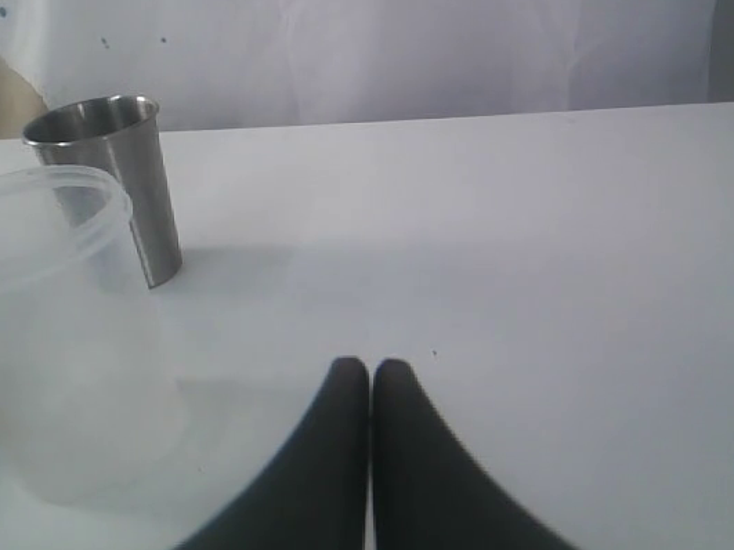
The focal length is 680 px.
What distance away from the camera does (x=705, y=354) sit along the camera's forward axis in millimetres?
362

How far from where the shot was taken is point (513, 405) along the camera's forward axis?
1.127 feet

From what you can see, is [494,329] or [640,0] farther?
[640,0]

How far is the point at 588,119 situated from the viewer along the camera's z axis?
675mm

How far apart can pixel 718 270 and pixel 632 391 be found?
133 millimetres

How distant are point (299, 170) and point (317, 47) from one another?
16.4 centimetres

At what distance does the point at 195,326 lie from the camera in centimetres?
43.3

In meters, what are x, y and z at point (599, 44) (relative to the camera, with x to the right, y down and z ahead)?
(0.236, -0.234, 0.690)

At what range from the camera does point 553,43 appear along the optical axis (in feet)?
2.274

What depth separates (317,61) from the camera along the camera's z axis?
0.728 m

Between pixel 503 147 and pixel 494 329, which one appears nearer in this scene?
pixel 494 329

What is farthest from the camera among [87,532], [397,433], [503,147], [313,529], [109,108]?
[503,147]

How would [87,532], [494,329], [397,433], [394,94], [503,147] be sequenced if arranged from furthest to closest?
[394,94], [503,147], [494,329], [87,532], [397,433]

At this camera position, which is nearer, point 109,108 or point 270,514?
point 270,514

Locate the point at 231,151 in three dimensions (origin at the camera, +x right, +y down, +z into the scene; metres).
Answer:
(-0.142, -0.130, 0.707)

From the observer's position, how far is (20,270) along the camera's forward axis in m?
0.239

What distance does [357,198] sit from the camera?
22.56 inches

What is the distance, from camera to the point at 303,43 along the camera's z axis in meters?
0.719

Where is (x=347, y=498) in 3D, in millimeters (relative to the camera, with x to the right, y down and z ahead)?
(-2, 25, 78)

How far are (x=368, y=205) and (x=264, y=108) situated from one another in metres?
0.271

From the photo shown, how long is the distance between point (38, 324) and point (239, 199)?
1.164ft

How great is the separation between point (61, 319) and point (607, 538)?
0.745 ft

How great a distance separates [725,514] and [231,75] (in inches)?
25.11
